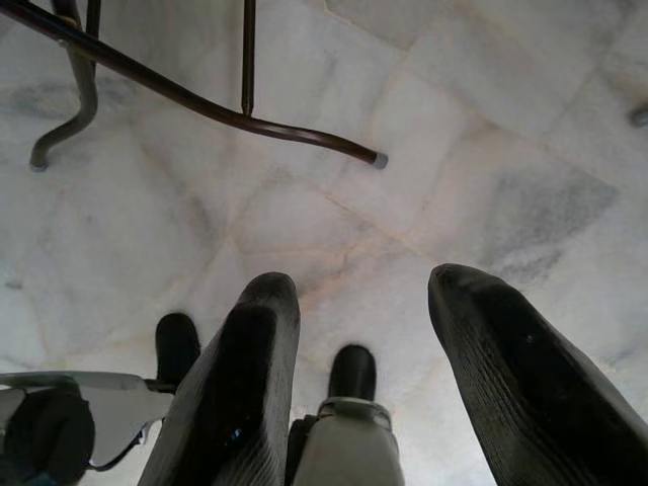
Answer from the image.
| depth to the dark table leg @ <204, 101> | 54.8 cm. |
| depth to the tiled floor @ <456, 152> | 68.8 cm. |
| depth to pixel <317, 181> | 70.7 cm. |
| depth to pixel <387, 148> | 70.3 cm. |
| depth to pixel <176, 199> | 73.2 cm. |
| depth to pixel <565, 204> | 65.6 cm. |
